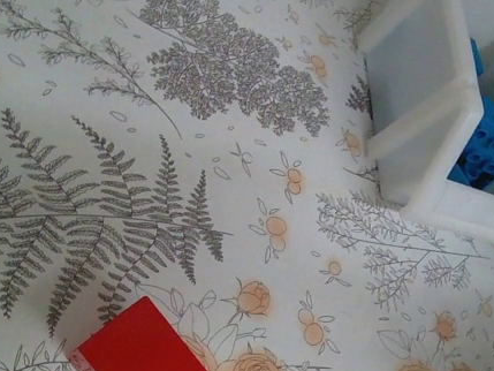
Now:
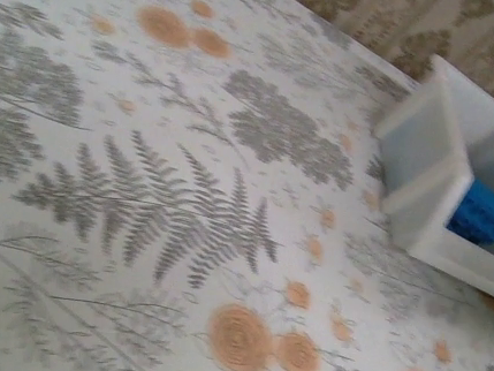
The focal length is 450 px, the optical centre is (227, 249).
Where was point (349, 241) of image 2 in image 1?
[324, 207]
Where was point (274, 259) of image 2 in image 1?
[220, 257]
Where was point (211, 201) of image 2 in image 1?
[125, 192]
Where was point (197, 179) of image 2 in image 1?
[103, 164]
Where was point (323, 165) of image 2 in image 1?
[286, 106]
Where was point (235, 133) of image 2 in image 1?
[158, 83]
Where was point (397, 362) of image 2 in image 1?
[388, 355]
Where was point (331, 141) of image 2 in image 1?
[297, 68]
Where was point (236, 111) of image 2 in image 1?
[159, 49]
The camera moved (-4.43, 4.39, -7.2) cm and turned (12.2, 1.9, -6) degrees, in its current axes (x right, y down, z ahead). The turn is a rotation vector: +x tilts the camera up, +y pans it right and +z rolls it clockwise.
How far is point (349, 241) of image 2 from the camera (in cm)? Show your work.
Match in image 1: (324, 207)
Lens distortion: small
Without the rotation = (324, 207) rotated by (-12.2, -1.9, 6) degrees = (308, 313)
Disparity in y = 313 - 241 = 72 px
Pixels from centre = 313 - 249 = 64 px
Depth = (focal length * move down - pixels from centre * move ahead) / disparity = (450 * 4.39 - 64 * (-7.2)) / 72 = (1975.5 - (-460.8)) / 72 = 2436.3 / 72 = 33.8 cm
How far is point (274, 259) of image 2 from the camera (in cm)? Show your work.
Match in image 1: (220, 257)
Lens distortion: small
Without the rotation = (220, 257) rotated by (-12.2, -1.9, 6) degrees = (199, 353)
Disparity in y = 353 - 259 = 94 px
Pixels from centre = 353 - 249 = 104 px
Depth = (focal length * move down - pixels from centre * move ahead) / disparity = (450 * 4.39 - 104 * (-7.2)) / 94 = (1975.5 - (-748.8)) / 94 = 2724.3 / 94 = 29.0 cm
